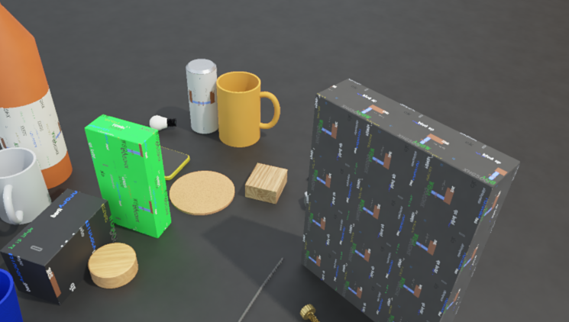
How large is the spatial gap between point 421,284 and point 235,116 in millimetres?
466

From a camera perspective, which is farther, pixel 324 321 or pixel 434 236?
pixel 324 321

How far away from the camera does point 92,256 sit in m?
0.665

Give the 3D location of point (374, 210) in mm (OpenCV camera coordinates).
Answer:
(99, 55, 541)

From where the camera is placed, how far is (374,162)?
0.510 meters

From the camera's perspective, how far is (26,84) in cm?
70.0

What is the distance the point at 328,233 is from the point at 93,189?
0.412 m

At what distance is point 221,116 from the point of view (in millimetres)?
890

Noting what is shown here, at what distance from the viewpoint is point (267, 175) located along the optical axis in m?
0.811

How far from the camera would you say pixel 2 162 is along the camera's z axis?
0.745m

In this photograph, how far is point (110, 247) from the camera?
67.9cm

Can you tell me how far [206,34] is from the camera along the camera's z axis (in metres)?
1.302

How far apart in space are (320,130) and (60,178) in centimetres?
48.6

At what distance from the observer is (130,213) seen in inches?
28.27

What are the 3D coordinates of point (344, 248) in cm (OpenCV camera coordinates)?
(7.5, 10.8, 60.9)

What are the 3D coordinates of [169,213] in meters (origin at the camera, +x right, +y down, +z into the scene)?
(-0.172, 0.078, 0.741)

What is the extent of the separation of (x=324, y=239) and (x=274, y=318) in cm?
12.0

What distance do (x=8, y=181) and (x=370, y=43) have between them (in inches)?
36.38

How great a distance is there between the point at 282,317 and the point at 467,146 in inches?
12.63
